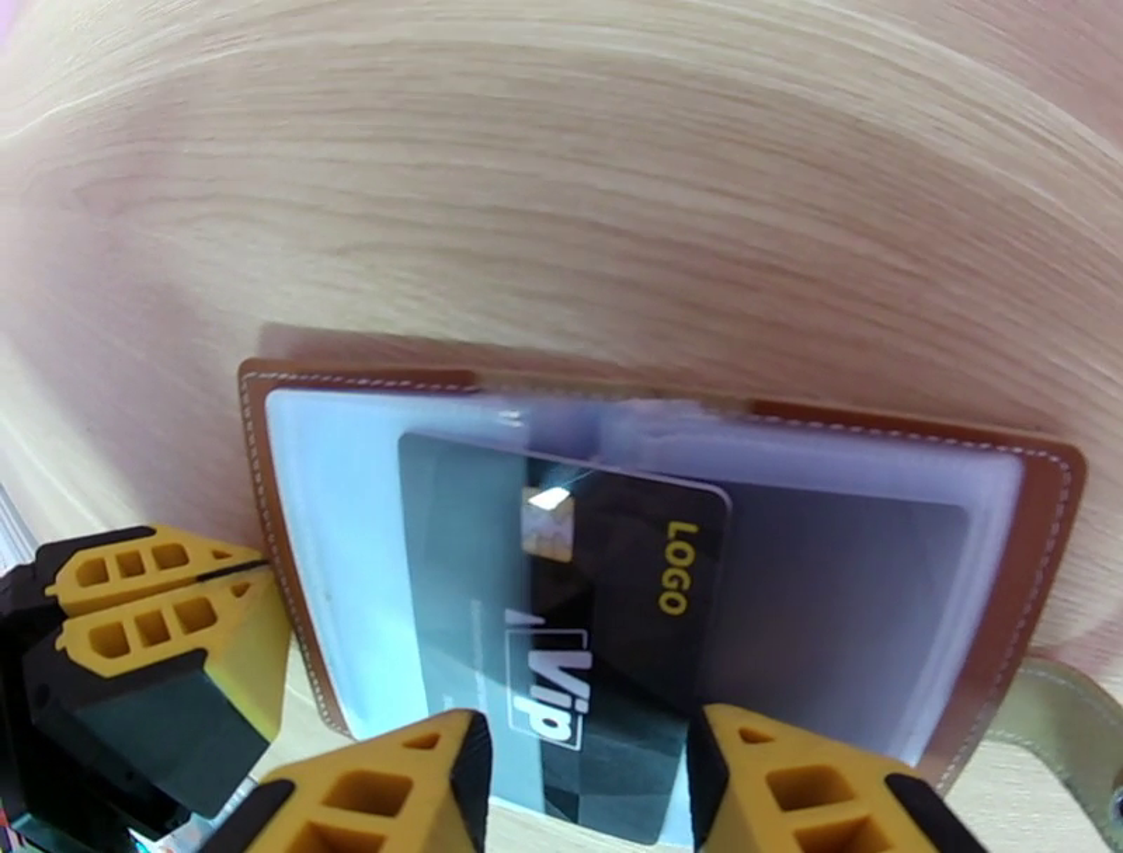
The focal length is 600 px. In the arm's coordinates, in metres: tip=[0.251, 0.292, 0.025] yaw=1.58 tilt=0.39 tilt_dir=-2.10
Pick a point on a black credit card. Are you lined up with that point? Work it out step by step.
Black credit card: at (563, 578)
Spot straight below the gripper: (605, 709)
Offset right in the picture ~ -0.007 m
Offset up in the picture ~ 0.026 m
Picture right, in the arm's axes = (cos(yaw), sin(yaw)) = (cos(1.58), sin(1.58)) = (-0.009, 1.000)
Picture up, in the arm's axes = (-sin(yaw), cos(yaw)) = (-1.000, -0.009)
Move = offset right * picture right + offset up * picture up = -0.007 * (-0.009, 1.000) + 0.026 * (-1.000, -0.009) = (-0.026, -0.007) m
Target = tip + move = (0.251, 0.292) + (-0.026, -0.007) = (0.225, 0.285) m
Length of the move = sqrt((-0.026)**2 + (-0.007)**2) = 0.027 m
Lined up (within 0.02 m)? 0.027 >= 0.02, so no
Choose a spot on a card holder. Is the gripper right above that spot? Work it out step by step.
Card holder: at (890, 653)
Spot straight below the gripper: (605, 709)
Offset right in the picture ~ 0.047 m
Offset up in the picture ~ 0.017 m
Picture right, in the arm's axes = (cos(yaw), sin(yaw)) = (cos(1.58), sin(1.58)) = (-0.009, 1.000)
Picture up, in the arm's axes = (-sin(yaw), cos(yaw)) = (-1.000, -0.009)
Move = offset right * picture right + offset up * picture up = 0.047 * (-0.009, 1.000) + 0.017 * (-1.000, -0.009) = (-0.017, 0.047) m
Target = tip + move = (0.251, 0.292) + (-0.017, 0.047) = (0.234, 0.339) m
Length of the move = sqrt((-0.017)**2 + 0.047**2) = 0.050 m
Lined up (within 0.02 m)? 0.050 >= 0.02, so no
